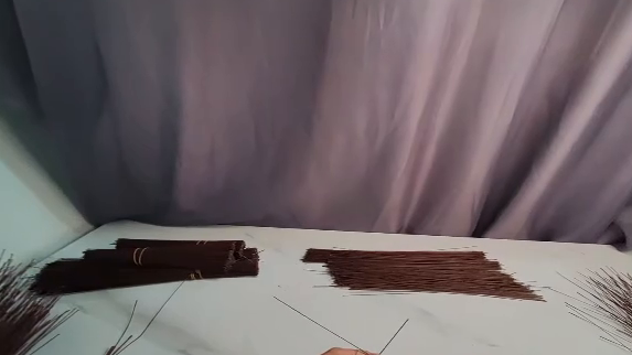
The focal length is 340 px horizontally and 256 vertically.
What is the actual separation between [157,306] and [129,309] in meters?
0.035

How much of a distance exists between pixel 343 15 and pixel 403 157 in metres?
0.244

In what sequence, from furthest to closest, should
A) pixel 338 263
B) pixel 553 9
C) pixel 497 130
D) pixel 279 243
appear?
1. pixel 279 243
2. pixel 338 263
3. pixel 497 130
4. pixel 553 9

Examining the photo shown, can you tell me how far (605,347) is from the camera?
1.085 ft

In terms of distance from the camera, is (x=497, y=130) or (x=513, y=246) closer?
(x=497, y=130)

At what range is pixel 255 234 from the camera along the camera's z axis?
65.1cm

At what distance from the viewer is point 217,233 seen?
0.666 meters

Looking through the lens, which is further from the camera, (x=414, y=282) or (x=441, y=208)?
(x=441, y=208)

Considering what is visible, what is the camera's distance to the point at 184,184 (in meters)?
0.621

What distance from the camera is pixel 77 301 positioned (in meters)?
0.487

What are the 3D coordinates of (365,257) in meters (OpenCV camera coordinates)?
(0.084, 0.179, 0.548)

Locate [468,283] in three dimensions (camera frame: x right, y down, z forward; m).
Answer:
(0.230, 0.211, 0.467)

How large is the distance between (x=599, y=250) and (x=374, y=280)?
41.7 cm

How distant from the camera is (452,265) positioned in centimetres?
50.9

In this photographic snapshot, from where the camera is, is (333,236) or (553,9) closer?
(553,9)

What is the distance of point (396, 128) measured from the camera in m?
0.493

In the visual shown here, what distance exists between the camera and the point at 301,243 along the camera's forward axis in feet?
1.995

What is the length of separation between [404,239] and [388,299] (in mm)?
179

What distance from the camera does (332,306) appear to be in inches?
17.08

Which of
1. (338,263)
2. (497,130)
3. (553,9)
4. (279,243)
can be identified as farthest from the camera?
(279,243)

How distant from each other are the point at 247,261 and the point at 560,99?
54.9cm

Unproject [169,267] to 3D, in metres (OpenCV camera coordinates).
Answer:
(-0.214, 0.181, 0.521)

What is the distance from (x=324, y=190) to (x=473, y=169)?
24.2cm
